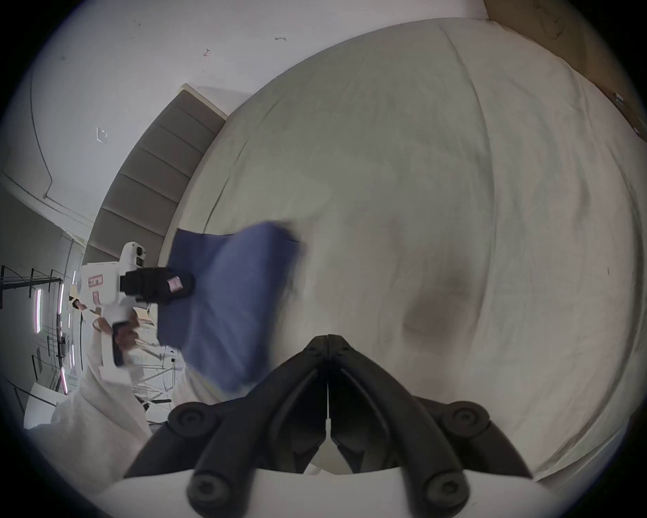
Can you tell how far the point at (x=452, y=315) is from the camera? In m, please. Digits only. 0.113
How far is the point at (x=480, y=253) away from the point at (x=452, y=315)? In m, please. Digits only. 0.050
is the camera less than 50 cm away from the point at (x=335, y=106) Yes
